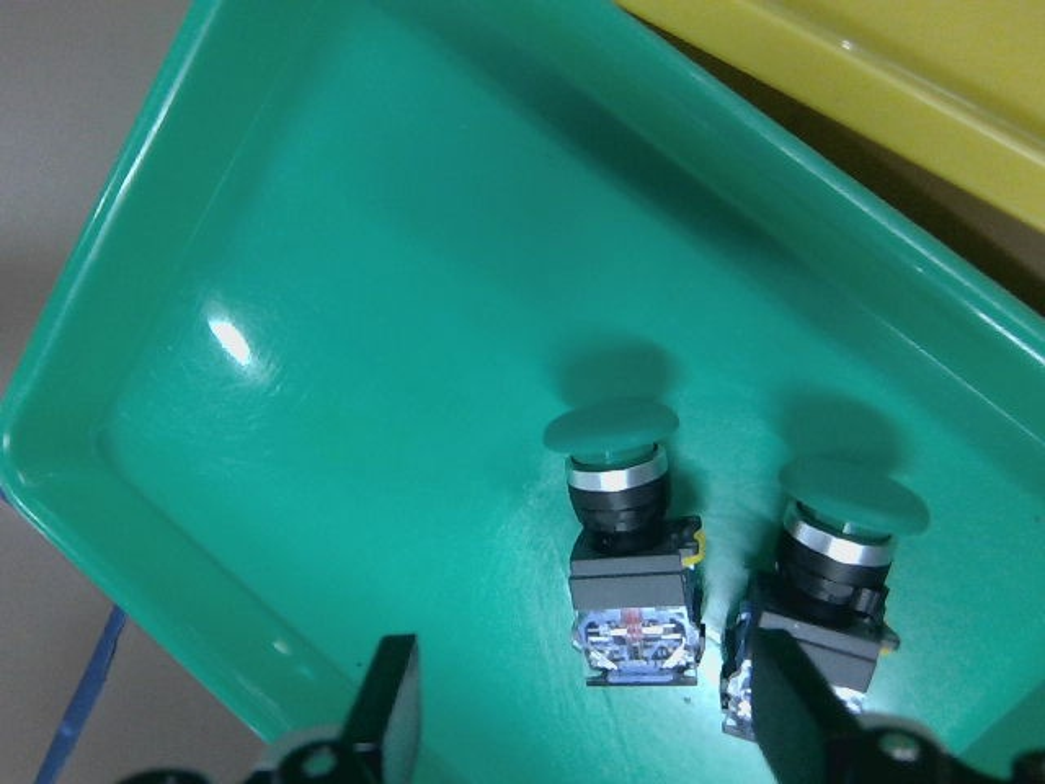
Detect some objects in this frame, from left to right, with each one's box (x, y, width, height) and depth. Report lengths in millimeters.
1. green plastic tray: [0, 0, 1045, 784], 262 mm
2. green push button switch: [544, 399, 135, 68], 204 mm
3. yellow plastic tray: [619, 0, 426, 230], 201 mm
4. green push button switch: [780, 457, 149, 80], 196 mm

